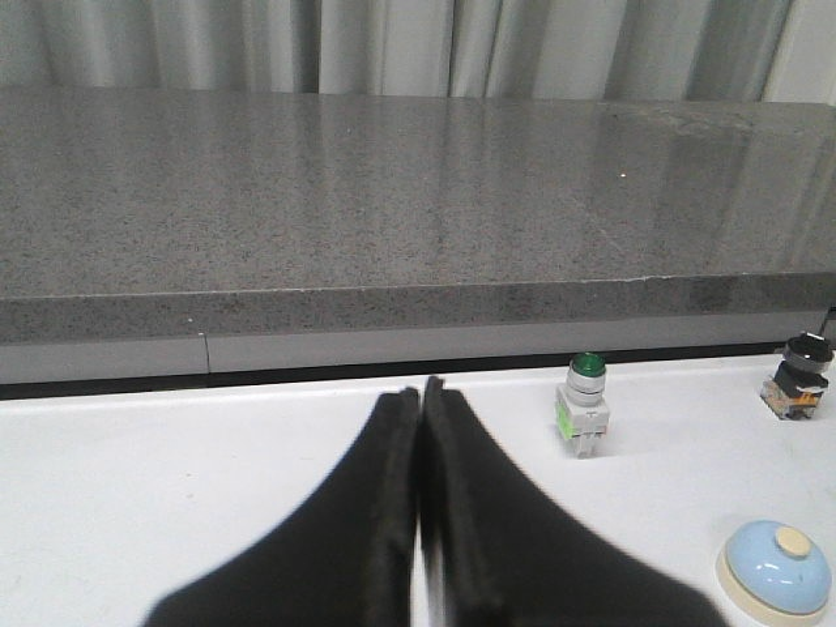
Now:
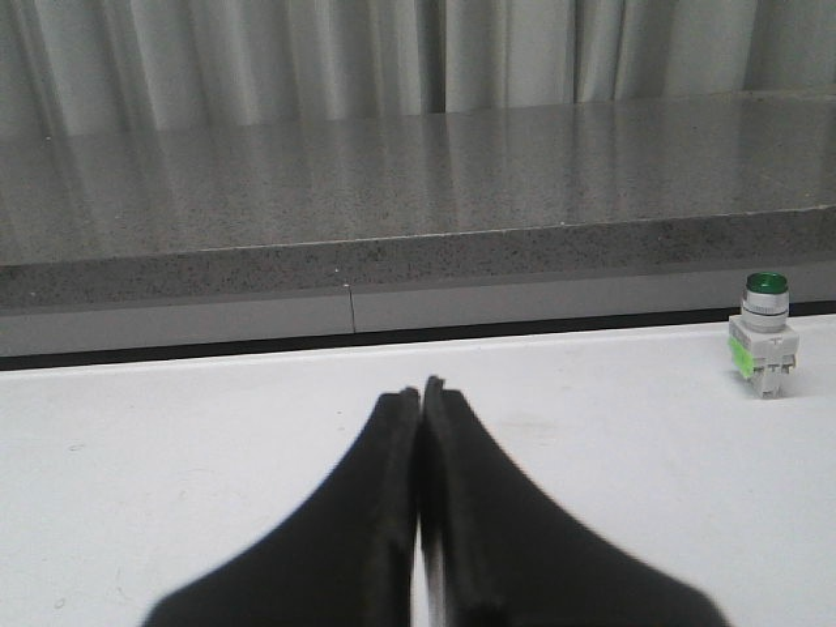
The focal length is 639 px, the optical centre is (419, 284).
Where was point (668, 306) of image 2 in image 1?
[510, 353]
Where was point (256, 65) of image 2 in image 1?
[108, 21]
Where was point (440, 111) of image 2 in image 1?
[313, 91]
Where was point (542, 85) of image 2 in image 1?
[418, 75]
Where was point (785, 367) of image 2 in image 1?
[598, 434]
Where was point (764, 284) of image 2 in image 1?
[586, 367]
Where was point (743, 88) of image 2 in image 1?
[603, 97]
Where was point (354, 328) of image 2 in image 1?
[209, 368]
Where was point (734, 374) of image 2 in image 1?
[557, 430]
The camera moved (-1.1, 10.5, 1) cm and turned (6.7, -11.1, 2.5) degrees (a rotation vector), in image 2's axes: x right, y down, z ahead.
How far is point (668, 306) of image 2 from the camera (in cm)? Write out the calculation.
In image 1: (510, 353)
Lens distortion: small
Without the rotation = (510, 353) rotated by (-6.7, 11.1, -2.5) degrees = (650, 428)
Parallax in y = 428 - 306 = 122 px
Pixels from centre = 428 - 284 = 144 px
Depth = (focal length * move down - pixels from centre * move ahead) / parallax = (639 * 10.5 - 144 * 1) / 122 = (6709.5 - 144) / 122 = 6565.5 / 122 = 53.8 cm
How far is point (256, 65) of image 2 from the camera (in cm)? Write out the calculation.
In image 1: (108, 21)
Lens distortion: small
Without the rotation = (108, 21) rotated by (-6.7, 11.1, -2.5) degrees = (250, 129)
Parallax in y = 129 - 65 = 64 px
Pixels from centre = 129 - 284 = -155 px
Depth = (focal length * move down - pixels from centre * move ahead) / parallax = (639 * 10.5 - (-155) * 1) / 64 = (6709.5 - (-155)) / 64 = 6864.5 / 64 = 107.3 cm
